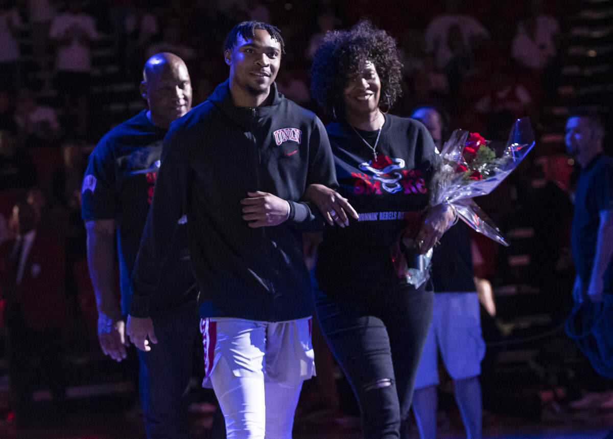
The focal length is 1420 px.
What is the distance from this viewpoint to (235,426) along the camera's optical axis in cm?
436

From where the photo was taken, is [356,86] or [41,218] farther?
[41,218]

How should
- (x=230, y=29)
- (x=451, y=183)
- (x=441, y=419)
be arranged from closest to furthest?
(x=451, y=183) → (x=441, y=419) → (x=230, y=29)

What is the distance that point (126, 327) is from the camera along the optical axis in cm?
552

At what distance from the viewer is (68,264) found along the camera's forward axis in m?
11.2

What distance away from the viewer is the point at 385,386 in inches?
194

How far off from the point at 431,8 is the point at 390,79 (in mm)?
11519

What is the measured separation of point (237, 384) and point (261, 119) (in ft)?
3.21

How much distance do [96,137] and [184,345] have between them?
27.8 feet

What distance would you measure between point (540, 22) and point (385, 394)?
11834 millimetres

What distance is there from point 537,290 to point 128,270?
6.95 m

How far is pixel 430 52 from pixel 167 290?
1033 centimetres

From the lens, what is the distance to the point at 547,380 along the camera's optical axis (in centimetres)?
1103

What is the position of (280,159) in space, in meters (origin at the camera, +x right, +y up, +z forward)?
(-0.09, 0.21, 4.87)

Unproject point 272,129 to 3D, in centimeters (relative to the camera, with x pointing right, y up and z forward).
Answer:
(-12, 31, 486)

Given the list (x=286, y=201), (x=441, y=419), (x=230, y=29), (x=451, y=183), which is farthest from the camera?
(x=230, y=29)

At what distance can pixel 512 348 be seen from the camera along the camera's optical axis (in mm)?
11523

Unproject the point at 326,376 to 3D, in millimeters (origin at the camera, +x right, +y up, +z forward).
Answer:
(147, -1174, 10617)

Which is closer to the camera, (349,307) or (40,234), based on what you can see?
(349,307)

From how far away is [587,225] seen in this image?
30.6ft

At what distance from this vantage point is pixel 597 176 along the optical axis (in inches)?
359

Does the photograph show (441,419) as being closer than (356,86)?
No

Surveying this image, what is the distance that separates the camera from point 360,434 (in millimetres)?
9672
